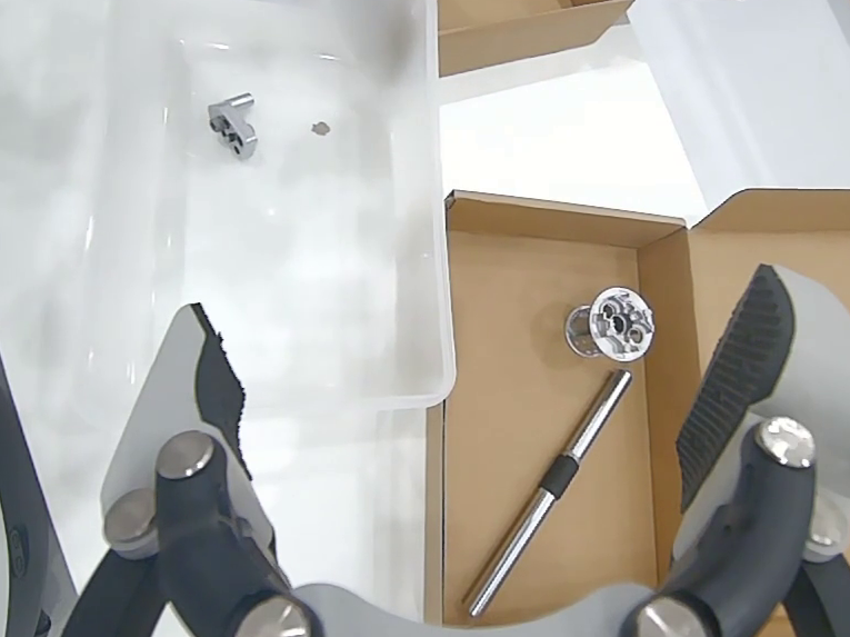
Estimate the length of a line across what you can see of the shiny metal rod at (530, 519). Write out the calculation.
Actual size ≈ 21.6 cm
Endpoints: (469, 613), (628, 370)
Size in the image = sqrt((628 - 469)^2 + (613 - 370)^2) = 290 px
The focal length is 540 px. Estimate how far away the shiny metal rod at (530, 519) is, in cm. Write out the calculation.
Depth = focal length * actual size / size in the image = 540 * 21.6 / 290 = 40.2 cm
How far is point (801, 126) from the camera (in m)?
1.511
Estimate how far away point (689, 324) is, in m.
0.427
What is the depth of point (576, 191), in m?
0.495
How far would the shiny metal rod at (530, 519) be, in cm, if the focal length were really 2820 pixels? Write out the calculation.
Depth = focal length * actual size / size in the image = 2820 * 21.6 / 290 = 210.0 cm
